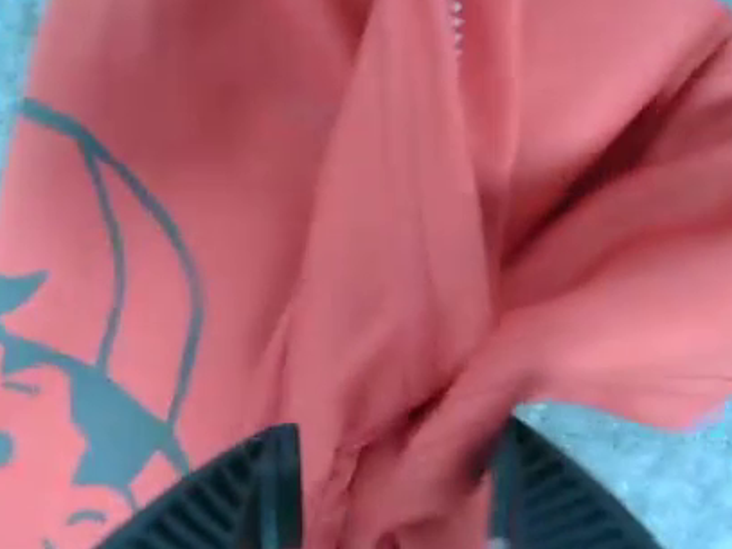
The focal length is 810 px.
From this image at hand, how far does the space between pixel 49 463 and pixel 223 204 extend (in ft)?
0.276

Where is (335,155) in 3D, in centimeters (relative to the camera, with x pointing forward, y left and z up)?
(16.6, 0.6, 2.4)

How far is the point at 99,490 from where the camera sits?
20.1 centimetres

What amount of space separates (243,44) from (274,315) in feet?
0.192

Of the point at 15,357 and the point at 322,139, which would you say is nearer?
the point at 322,139

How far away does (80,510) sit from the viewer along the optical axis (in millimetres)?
203

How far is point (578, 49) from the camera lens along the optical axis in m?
0.156

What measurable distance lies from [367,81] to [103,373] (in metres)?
0.096

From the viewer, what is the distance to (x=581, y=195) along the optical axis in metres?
0.161

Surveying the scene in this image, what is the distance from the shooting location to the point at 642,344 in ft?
0.449

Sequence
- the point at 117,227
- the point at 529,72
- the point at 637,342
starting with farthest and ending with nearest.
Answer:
the point at 117,227
the point at 529,72
the point at 637,342

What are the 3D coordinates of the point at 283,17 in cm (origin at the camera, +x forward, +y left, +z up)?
(17.0, 1.7, 5.3)

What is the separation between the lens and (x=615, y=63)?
0.155 meters

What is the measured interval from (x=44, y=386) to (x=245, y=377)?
0.169 feet

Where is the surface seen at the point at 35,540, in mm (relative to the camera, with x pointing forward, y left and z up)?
(205, 85, -68)

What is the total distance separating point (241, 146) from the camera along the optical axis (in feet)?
0.569

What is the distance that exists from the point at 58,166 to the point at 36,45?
0.028 m

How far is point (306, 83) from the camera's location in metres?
0.171

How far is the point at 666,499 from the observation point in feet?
0.633

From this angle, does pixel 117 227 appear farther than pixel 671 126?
Yes

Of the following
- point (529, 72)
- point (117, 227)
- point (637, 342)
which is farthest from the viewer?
point (117, 227)

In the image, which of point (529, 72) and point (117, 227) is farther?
point (117, 227)
